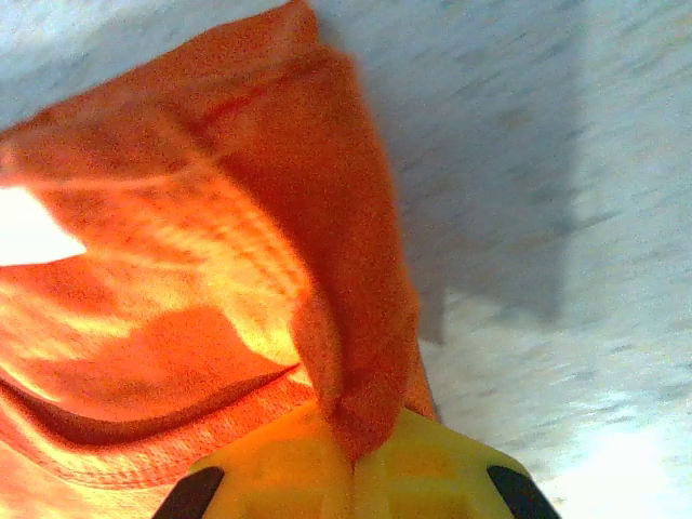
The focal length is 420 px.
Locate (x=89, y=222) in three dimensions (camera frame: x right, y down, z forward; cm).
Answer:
(-7.6, -1.2, 12.3)

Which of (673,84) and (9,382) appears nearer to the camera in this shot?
(673,84)

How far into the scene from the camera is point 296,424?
0.08 meters

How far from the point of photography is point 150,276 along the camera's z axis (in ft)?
0.41

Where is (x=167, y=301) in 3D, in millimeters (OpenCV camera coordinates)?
(-54, 11, 125)

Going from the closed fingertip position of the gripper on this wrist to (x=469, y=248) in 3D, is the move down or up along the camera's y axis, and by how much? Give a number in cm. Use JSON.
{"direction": "up", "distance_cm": 3.8}

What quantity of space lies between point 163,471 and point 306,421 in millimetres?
87

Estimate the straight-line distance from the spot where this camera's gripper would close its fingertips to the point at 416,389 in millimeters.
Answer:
24

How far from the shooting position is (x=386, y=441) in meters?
0.07

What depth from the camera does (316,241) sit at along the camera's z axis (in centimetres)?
10.5

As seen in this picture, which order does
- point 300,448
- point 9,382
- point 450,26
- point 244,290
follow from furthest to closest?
point 9,382 > point 244,290 > point 450,26 > point 300,448

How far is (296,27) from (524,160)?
0.202ft

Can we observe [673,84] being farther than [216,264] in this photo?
No

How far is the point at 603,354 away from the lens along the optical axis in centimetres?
9.8

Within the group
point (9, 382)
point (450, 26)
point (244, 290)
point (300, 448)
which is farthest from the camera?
point (9, 382)

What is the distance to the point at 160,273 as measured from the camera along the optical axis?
0.12m

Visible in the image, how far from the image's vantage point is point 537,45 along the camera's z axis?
0.09 metres

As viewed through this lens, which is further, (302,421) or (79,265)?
(79,265)

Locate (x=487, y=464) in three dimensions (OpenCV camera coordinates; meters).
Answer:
(0.021, 0.030, 0.063)

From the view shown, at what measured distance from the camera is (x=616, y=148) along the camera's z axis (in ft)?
0.29

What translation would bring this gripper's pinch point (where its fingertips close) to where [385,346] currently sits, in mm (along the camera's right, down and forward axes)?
(7, -16, 3)

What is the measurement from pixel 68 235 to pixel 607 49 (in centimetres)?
14.8

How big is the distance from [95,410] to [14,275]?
0.05 m

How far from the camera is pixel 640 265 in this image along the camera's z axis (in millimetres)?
92

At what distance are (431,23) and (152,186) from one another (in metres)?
0.08

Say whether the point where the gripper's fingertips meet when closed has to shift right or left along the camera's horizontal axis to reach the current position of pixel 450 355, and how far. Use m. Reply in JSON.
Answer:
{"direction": "right", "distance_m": 0.025}

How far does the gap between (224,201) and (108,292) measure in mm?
52
